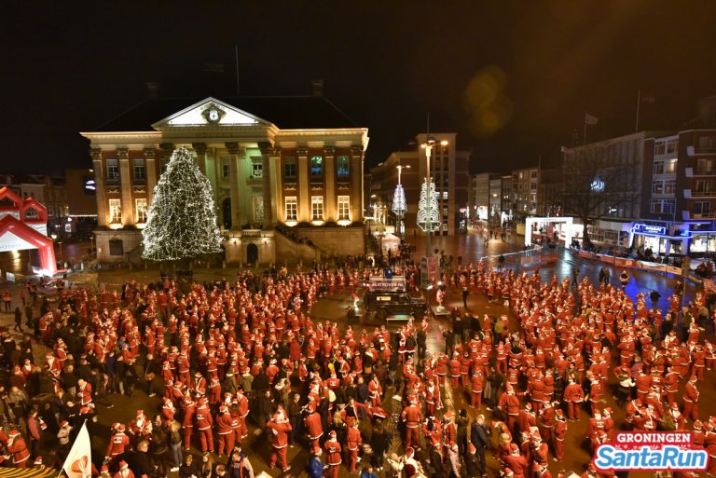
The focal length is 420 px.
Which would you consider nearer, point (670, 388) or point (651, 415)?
point (651, 415)

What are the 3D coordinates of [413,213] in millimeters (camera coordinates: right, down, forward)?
(9090, -4125, 69250)

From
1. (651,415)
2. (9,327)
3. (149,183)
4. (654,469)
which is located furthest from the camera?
(149,183)

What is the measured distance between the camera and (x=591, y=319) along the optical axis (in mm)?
17125

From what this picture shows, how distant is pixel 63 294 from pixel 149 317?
852cm

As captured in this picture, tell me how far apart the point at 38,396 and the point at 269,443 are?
8493 mm

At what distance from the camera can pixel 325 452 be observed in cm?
1062

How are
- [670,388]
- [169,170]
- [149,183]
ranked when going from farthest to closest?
[149,183] > [169,170] > [670,388]

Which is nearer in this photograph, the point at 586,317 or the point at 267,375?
the point at 267,375

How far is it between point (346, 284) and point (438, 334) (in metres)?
10.4

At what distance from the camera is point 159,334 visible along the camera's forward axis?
17172 mm

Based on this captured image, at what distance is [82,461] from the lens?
7.52m

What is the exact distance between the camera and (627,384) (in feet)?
41.7

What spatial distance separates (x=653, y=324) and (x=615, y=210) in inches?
1613

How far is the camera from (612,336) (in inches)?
655

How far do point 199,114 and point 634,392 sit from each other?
3844 cm

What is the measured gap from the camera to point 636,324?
16.3 meters

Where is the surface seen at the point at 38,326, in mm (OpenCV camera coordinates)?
(-15159, 4160, 20062)

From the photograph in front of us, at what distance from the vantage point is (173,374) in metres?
15.1

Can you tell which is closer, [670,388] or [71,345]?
[670,388]

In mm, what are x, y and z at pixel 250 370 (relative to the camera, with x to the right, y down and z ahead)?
(-3689, 4503, 14477)

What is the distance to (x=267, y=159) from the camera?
40.2 m

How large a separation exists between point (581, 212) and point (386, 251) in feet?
101
